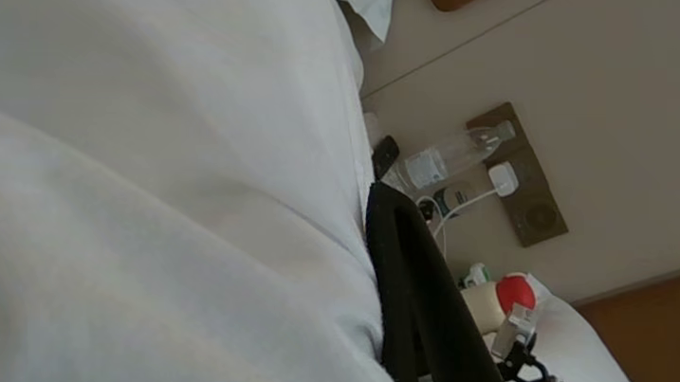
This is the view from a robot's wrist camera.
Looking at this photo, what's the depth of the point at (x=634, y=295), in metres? 1.049
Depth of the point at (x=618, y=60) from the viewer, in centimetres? 102.7
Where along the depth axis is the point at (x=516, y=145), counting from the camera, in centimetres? 109.3
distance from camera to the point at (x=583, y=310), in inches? 42.3
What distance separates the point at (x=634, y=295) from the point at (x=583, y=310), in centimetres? 8.4
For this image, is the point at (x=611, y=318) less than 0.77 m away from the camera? no
